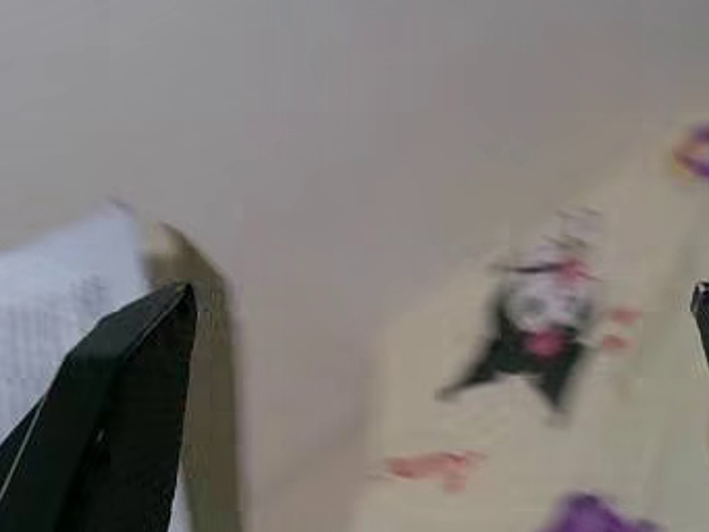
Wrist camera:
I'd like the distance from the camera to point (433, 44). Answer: I'd estimate 34.7 inches.
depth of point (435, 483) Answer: Roughly 34.3 inches.
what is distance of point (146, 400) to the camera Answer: Somewhere near 3.6 inches.
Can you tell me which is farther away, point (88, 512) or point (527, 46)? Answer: Point (527, 46), it's more distant.
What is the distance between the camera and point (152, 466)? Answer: 3.6 inches or so.
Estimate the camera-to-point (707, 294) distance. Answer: Close to 4.9 inches.
